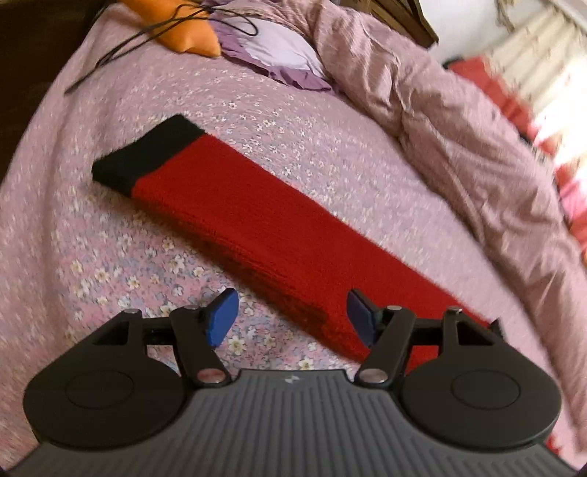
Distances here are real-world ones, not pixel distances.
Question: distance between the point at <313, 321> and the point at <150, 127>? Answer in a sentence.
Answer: The actual distance between the point at <313, 321> and the point at <150, 127> is close to 217 millimetres.

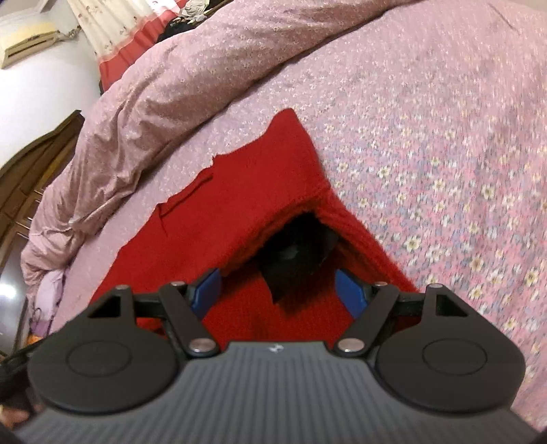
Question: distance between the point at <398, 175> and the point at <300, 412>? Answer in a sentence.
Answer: The actual distance between the point at <398, 175> and the point at <300, 412> is close to 191 millimetres.

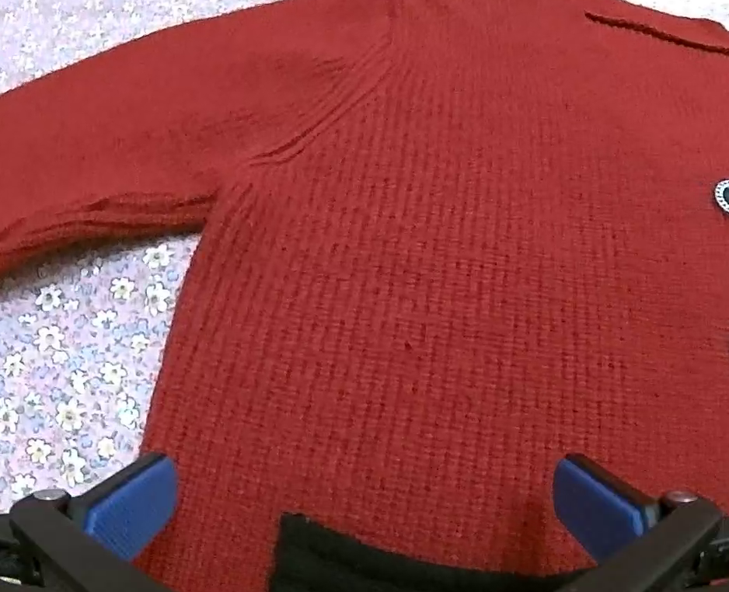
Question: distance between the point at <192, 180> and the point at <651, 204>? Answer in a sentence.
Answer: The actual distance between the point at <192, 180> and the point at <651, 204> is close to 187 millimetres.

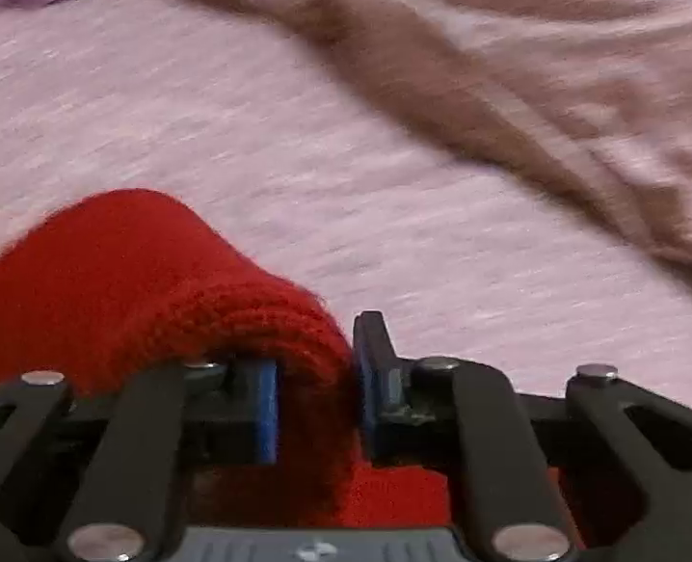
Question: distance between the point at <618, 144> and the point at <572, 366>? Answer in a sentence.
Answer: The actual distance between the point at <618, 144> and the point at <572, 366> is close to 232 millimetres.

